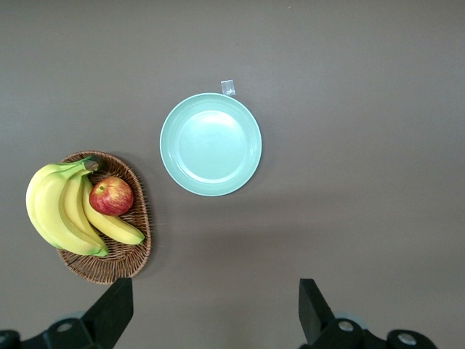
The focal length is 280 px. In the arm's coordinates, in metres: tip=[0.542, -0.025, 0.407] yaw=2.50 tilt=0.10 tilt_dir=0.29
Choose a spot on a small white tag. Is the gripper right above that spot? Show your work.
Small white tag: pixel (227, 87)
Going straight down, the gripper lands at: (241, 175)
Gap right in the image ≈ -0.026 m
Gap up in the image ≈ 0.169 m
Image right, in the arm's axes = (cos(yaw), sin(yaw)) = (cos(2.50), sin(2.50)) = (-0.801, 0.598)
Image up, in the arm's axes = (-sin(yaw), cos(yaw)) = (-0.598, -0.801)
Move = gap right × image right + gap up × image up = -0.026 × (-0.801, 0.598) + 0.169 × (-0.598, -0.801) = (-0.080, -0.151) m
Target = tip + move = (0.542, -0.025) + (-0.080, -0.151) = (0.462, -0.176) m
Distance to move = √((-0.080)² + (-0.151)²) = 0.171 m
Lined up (within 0.02 m)? 0.171 ≥ 0.02, so no
